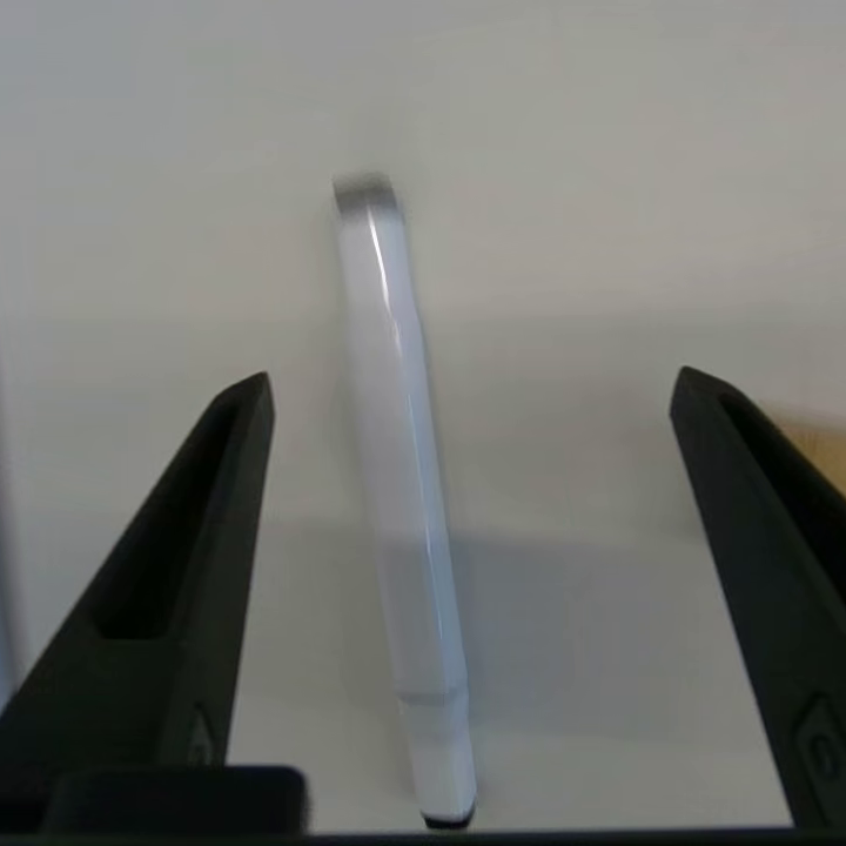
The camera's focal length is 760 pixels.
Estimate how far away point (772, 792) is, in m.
0.175
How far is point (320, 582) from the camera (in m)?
0.195
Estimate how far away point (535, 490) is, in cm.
17.7
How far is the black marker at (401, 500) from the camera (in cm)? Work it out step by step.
Actual span ≈ 1.8 cm
Edges: (367, 505), (443, 496)
Span in the image = √((443 − 367)² + (505 − 496)²) = 77 px
Distance from the camera = focal length × actual span ÷ span in the image = 760 × 1.8 ÷ 77 = 17.8 cm
